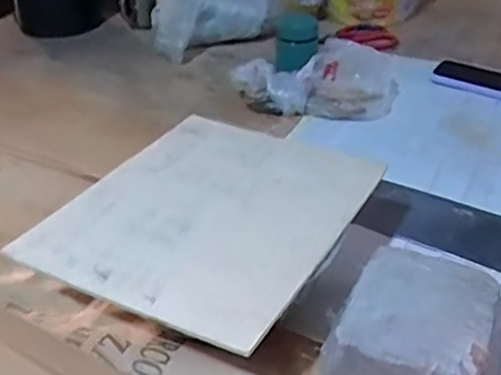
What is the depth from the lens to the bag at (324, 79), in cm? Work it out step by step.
Edge pixels: (230, 72), (398, 87)
True size across the line of sight ~ 24.3 cm
Apparent size = sqrt((398 - 230)**2 + (87 - 72)**2) = 169 px
Focal length ~ 650 px
Depth = focal length * true size / apparent size = 650 * 24.3 / 169 = 93.5 cm
